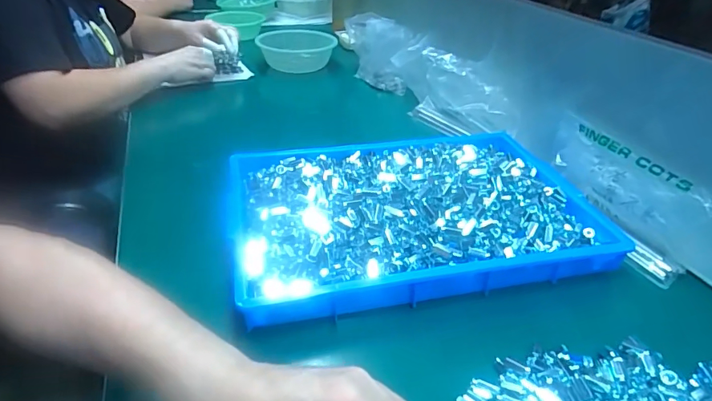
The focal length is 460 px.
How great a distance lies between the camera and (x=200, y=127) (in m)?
1.04

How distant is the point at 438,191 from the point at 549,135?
0.25 m

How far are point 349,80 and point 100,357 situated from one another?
34.62 inches

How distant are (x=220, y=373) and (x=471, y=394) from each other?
0.680 feet

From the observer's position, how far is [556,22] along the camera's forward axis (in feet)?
2.11

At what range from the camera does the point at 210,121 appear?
1.04 m

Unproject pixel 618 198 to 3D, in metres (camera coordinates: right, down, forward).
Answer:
(0.315, -0.002, 0.549)

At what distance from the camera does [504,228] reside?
1.616 ft

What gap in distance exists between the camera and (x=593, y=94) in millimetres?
611

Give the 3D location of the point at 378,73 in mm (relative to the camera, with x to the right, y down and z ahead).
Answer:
(48, -278, 1000)

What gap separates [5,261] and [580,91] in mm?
661

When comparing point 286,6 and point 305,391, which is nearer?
point 305,391

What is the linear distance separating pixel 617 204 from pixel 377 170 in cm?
29.5

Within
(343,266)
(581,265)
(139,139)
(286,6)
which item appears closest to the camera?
(343,266)

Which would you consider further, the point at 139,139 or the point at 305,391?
the point at 139,139

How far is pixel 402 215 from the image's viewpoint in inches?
19.31

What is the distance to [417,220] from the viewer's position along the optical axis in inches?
19.40

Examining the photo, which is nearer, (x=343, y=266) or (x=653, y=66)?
(x=343, y=266)

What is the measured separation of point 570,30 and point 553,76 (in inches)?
2.51

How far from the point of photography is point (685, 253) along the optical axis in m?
0.52

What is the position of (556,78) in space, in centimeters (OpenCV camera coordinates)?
(28.8, -17.4, 65.5)

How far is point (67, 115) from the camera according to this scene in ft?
2.43

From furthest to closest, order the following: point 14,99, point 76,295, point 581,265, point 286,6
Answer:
1. point 286,6
2. point 14,99
3. point 581,265
4. point 76,295
